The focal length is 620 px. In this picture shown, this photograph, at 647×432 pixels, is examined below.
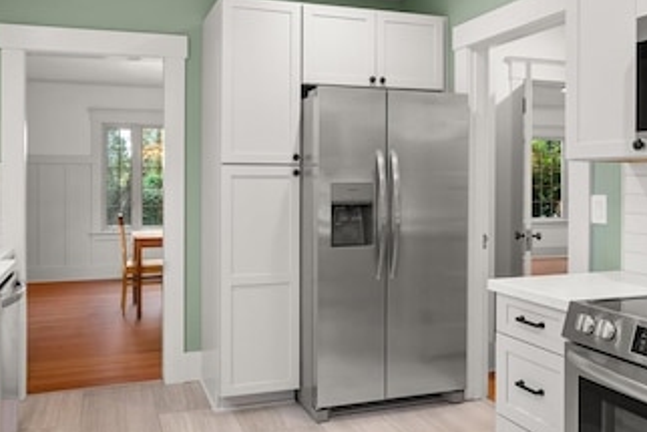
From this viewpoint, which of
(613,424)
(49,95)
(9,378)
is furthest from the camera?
(49,95)

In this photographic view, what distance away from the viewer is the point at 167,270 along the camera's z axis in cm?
390

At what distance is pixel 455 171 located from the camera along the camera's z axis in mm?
3543

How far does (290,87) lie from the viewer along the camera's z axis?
3503 millimetres

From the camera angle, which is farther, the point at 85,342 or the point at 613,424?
the point at 85,342

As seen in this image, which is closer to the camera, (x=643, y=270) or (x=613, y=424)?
(x=613, y=424)

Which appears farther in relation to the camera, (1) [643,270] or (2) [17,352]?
(2) [17,352]

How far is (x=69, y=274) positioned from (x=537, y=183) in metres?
5.87

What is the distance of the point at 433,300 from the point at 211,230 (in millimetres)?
1339

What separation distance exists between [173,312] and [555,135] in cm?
292

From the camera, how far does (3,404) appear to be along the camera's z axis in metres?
2.49

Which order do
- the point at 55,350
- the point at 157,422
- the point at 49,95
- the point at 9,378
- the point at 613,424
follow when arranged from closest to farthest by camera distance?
1. the point at 613,424
2. the point at 9,378
3. the point at 157,422
4. the point at 55,350
5. the point at 49,95

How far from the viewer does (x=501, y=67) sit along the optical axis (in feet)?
13.8

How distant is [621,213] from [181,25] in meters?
2.75

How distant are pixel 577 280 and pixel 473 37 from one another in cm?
169

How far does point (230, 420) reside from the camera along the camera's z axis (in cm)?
338

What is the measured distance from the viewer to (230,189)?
342 cm

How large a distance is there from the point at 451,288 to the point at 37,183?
5.91 meters

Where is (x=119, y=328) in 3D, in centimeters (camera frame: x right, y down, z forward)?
(-181, 99, 537)

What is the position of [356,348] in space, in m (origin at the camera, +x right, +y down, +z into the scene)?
(0.17, 0.72, 3.42)

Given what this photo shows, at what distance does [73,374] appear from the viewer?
408 cm

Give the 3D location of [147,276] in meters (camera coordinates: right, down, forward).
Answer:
(-1.88, 0.63, 6.46)

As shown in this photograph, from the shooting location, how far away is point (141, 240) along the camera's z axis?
5.83m
